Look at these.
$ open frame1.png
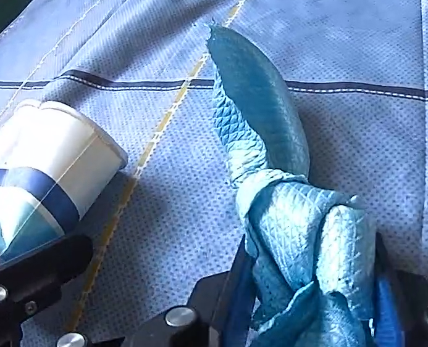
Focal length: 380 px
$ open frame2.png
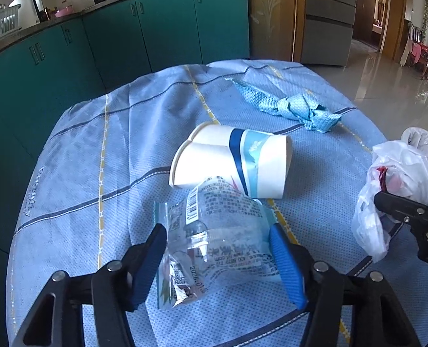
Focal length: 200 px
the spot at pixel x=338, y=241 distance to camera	136 millimetres.
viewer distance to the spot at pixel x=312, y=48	1367 millimetres.
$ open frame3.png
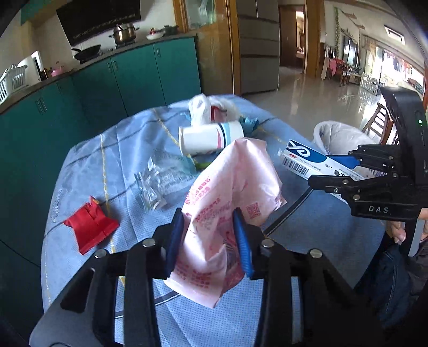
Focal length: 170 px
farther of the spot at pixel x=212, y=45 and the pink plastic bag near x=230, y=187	The spot at pixel x=212, y=45.
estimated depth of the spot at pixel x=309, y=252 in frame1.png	99 millimetres.
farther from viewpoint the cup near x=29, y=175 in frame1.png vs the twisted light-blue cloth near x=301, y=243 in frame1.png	The cup.
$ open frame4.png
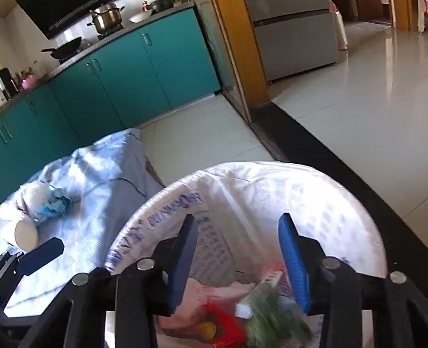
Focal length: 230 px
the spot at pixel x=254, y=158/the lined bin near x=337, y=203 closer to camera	The lined bin near x=337, y=203.
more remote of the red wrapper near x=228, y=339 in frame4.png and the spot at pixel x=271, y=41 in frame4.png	The spot at pixel x=271, y=41 in frame4.png.
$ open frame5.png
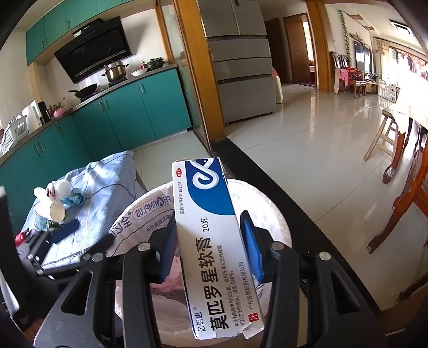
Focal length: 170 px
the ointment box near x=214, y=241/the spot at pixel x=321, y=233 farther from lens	The spot at pixel x=321, y=233.
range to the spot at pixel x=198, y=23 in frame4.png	1479 millimetres.
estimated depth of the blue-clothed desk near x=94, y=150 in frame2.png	238 millimetres.
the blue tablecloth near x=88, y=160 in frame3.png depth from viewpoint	294 millimetres.
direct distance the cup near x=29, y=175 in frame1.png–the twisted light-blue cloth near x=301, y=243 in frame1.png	107 millimetres.
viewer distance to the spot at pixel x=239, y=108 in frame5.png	1689 millimetres.
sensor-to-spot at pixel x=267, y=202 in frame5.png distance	233 millimetres.
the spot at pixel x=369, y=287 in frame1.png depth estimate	89 millimetres.
